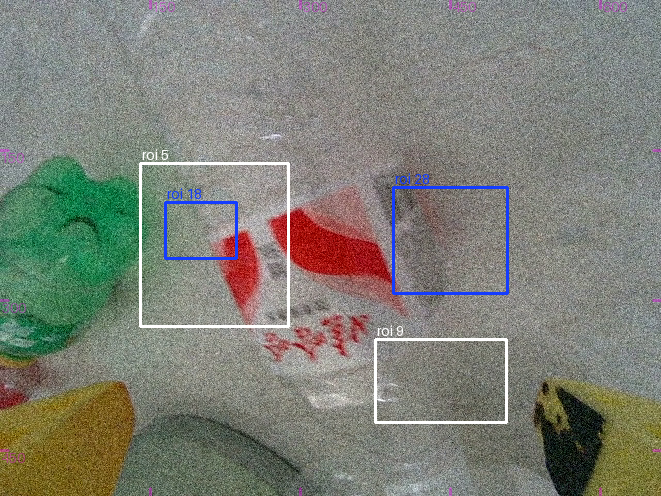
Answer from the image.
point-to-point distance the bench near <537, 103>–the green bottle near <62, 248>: 199 mm
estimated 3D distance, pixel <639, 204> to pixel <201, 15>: 174 mm
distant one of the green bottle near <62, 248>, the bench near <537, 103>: the green bottle
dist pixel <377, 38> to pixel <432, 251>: 76 mm
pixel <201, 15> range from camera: 167 mm
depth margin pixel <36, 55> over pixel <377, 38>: 80 mm
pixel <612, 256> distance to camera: 128 mm
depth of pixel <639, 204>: 121 mm
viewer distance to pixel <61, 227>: 180 mm
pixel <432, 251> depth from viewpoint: 128 mm
